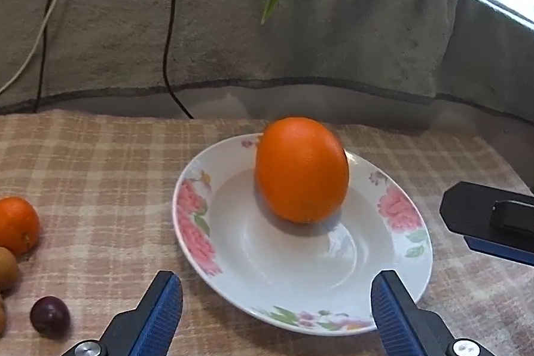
Of the two, the grey cloth-covered ledge @ x=106, y=52 and the large orange @ x=302, y=171, the one nearest the camera is the large orange.
The estimated width of the large orange @ x=302, y=171 is 2.5 in.
The z-distance from the camera to the white flowered plate @ x=295, y=276 is 9.2 in.
